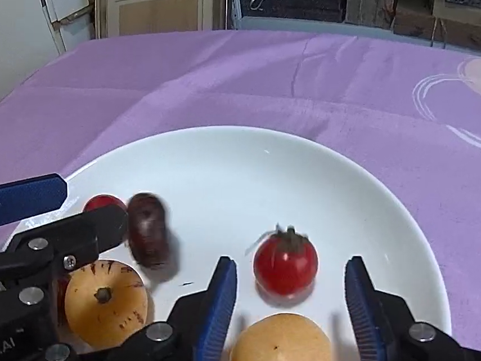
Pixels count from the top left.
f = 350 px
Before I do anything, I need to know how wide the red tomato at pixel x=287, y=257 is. 0.030 m
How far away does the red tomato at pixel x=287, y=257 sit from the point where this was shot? 0.153 m
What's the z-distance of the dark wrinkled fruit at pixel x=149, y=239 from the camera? 0.167 m
